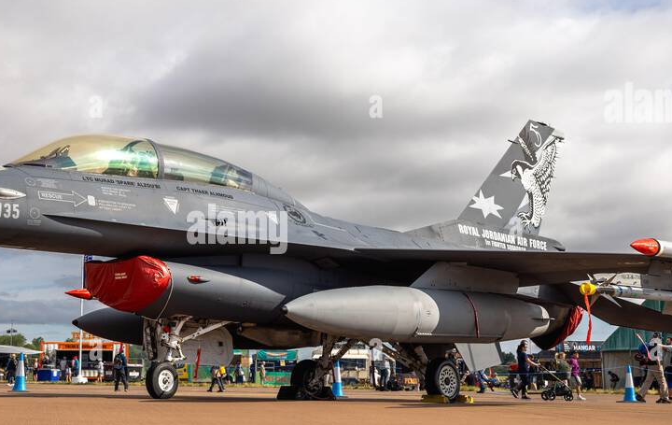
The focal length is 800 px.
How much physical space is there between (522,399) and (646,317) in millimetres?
5313

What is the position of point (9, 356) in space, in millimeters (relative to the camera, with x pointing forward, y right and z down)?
(56424, -24199, 10626)

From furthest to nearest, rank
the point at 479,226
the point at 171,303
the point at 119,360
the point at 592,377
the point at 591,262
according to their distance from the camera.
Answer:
the point at 592,377
the point at 119,360
the point at 479,226
the point at 591,262
the point at 171,303

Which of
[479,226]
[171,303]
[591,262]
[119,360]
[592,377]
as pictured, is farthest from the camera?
[592,377]

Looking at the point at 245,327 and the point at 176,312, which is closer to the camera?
the point at 176,312

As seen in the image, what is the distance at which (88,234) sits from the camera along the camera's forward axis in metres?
12.0

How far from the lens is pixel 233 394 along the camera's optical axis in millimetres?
21091

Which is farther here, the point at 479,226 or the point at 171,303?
the point at 479,226

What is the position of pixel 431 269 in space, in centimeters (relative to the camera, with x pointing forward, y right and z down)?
(1539, 179, 109)

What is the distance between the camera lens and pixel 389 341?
46.5 feet

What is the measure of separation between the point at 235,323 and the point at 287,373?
45.8m

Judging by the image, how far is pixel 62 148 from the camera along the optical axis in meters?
12.2

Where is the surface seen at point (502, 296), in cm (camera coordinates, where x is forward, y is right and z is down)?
(1625, 327, 168)

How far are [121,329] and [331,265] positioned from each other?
4576mm

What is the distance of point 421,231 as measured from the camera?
1795 centimetres

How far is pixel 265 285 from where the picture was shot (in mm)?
13859

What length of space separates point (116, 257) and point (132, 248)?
0.48 meters

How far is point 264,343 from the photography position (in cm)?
1578

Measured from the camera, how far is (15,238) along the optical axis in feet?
37.4

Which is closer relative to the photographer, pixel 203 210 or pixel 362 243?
pixel 203 210

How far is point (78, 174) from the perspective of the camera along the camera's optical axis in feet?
39.7

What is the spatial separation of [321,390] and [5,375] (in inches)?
1423

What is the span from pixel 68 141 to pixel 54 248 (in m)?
1.73
